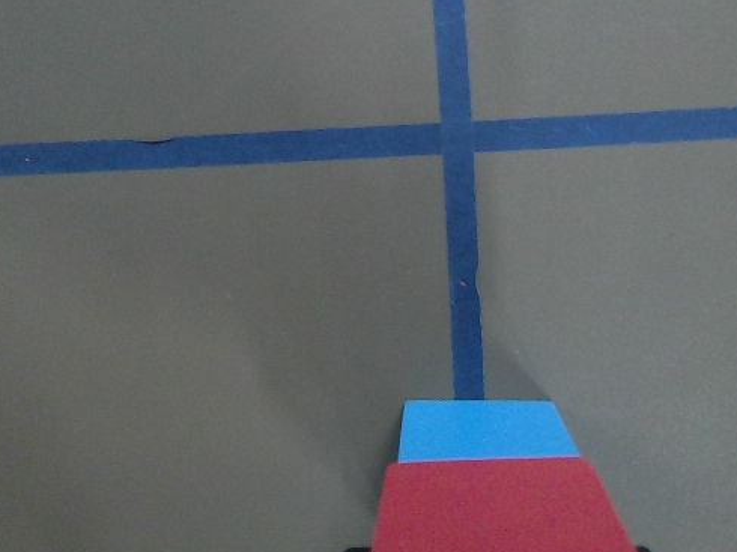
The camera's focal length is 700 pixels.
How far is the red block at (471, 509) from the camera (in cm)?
14.4
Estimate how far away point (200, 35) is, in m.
0.220
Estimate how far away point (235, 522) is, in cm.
23.1
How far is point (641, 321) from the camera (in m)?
0.226
